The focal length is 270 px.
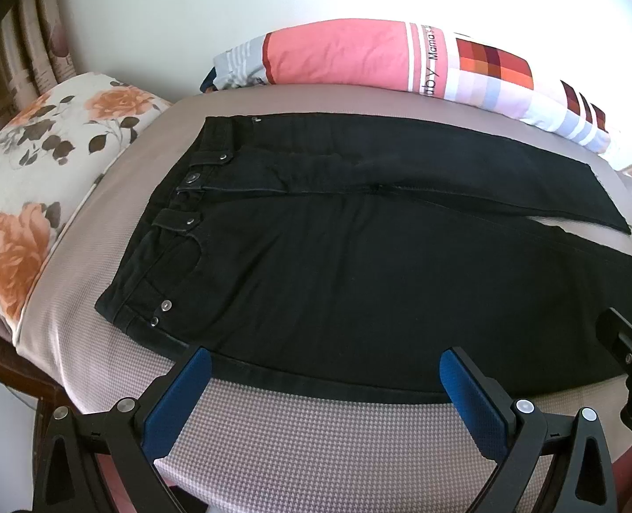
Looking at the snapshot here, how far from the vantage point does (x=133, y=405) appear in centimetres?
6.1

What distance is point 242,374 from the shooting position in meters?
0.172

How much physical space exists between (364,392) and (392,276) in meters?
0.098

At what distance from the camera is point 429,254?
229 mm

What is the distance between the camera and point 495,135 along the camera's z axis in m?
0.361

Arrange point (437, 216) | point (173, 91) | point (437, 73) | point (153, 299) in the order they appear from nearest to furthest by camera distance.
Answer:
point (153, 299) → point (437, 216) → point (437, 73) → point (173, 91)

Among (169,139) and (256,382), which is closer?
(256,382)

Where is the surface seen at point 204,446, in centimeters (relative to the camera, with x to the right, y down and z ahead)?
(-8.2, 13.5, 14.7)

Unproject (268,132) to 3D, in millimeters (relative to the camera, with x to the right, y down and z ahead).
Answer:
(-69, -178, 355)

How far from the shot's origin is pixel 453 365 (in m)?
0.092

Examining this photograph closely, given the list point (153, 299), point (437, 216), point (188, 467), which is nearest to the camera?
point (188, 467)

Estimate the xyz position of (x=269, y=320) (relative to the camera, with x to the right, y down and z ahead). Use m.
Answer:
(-0.035, 0.049, 0.200)

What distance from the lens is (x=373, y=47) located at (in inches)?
15.70

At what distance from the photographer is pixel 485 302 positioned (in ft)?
0.651

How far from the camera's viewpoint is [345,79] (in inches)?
18.49

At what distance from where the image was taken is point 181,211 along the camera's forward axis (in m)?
0.269

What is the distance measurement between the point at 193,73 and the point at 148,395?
78.6cm

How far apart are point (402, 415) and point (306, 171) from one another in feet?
0.817

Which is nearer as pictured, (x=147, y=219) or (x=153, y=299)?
(x=153, y=299)

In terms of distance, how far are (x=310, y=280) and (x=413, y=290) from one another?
8.5 cm

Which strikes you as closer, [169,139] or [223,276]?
[223,276]

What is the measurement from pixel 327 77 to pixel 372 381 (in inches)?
21.66

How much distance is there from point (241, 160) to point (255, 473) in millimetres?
322
